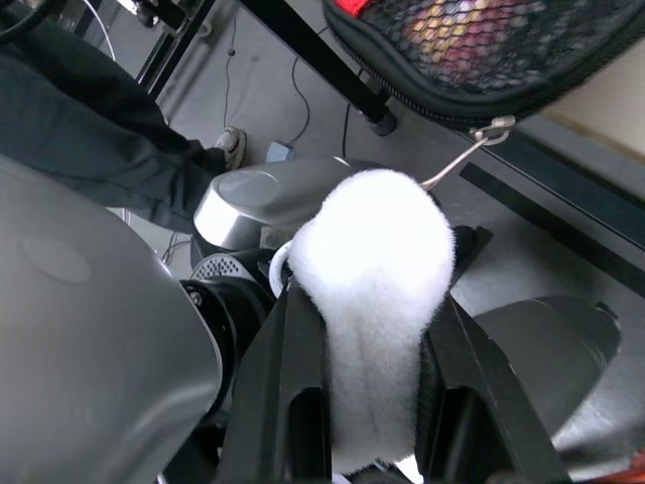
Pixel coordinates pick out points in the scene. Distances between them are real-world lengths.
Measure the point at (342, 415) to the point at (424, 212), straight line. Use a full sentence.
The vector from the point at (342, 415) to the point at (424, 212) has a length of 4.0 centimeters.
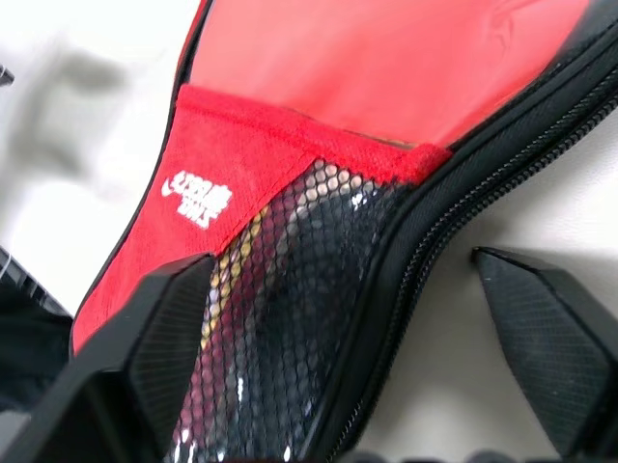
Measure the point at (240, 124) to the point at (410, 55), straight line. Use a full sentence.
The vector from the point at (240, 124) to the point at (410, 55) has a length of 5.9 centimeters.
